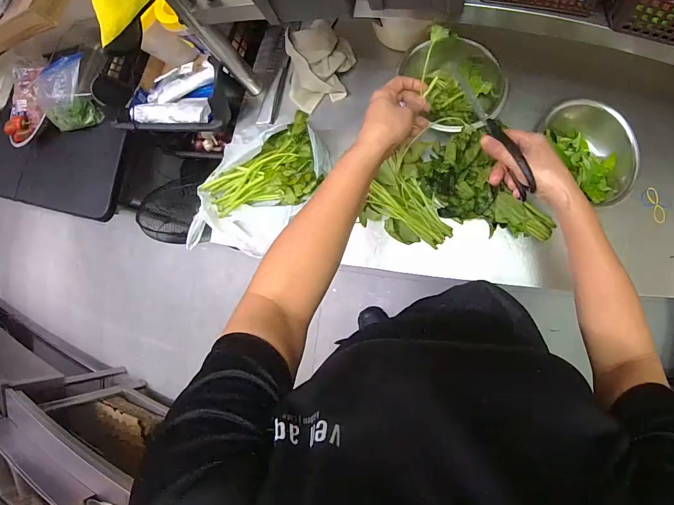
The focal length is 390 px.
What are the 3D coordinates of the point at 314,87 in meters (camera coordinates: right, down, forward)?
(-0.049, -0.308, 0.688)

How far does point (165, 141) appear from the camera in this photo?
108.6 cm

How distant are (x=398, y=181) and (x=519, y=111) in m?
0.281

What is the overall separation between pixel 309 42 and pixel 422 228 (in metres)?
0.425

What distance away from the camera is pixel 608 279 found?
1.142 feet

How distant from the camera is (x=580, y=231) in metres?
0.364

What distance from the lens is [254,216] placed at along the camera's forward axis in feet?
2.237

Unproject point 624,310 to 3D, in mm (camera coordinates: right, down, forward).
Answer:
(305, 72, 334)

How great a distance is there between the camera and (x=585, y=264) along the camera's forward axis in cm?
36.2

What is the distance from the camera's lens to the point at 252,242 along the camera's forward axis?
644 millimetres

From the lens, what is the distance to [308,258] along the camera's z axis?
1.310ft

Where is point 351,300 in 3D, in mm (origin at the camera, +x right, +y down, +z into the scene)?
(54, 179, 1469)

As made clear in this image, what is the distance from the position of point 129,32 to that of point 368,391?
0.594 m

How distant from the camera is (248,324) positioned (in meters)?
0.346

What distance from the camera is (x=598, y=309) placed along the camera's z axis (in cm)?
34.9
